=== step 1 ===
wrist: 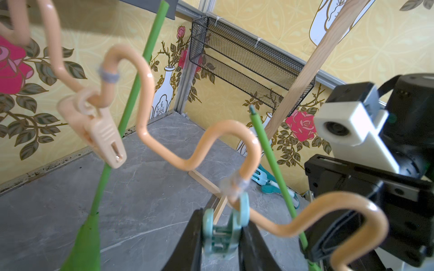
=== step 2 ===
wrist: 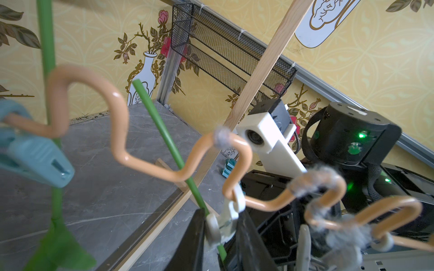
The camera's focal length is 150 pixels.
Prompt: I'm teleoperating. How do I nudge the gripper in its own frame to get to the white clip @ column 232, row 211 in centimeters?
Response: 0.8 to the right, then 1.3 up, then 0.6 back

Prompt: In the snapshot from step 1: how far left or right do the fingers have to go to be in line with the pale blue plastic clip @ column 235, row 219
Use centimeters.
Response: 0.9 to the right

